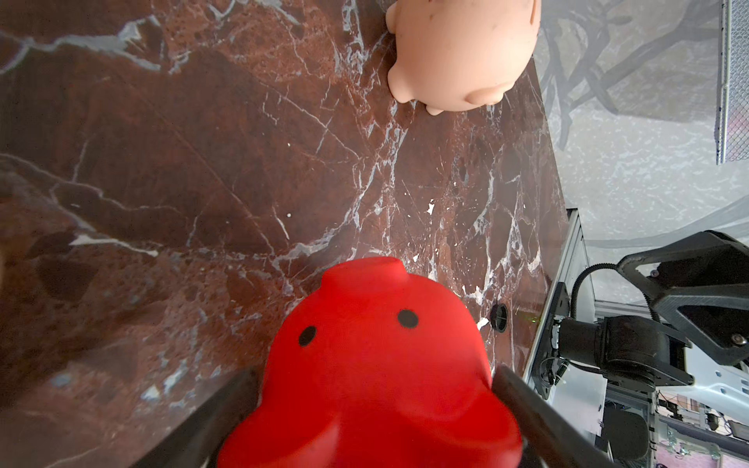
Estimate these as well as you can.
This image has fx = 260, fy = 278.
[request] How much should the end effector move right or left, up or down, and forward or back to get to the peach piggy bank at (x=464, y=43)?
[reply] 5.9 cm to the right, then 11.4 cm up, then 13.9 cm forward
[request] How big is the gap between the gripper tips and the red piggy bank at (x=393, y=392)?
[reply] 2.0 cm
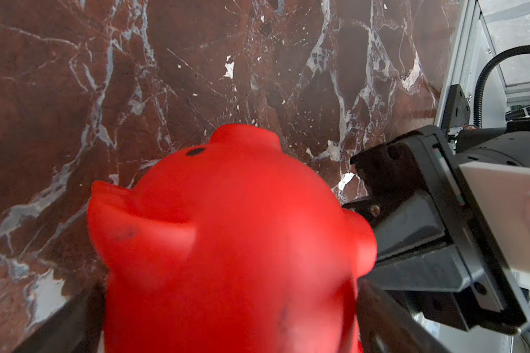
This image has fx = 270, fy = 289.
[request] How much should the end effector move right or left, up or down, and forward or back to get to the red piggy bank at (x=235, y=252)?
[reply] 0.2 cm to the right, then 3.0 cm up, then 0.9 cm back
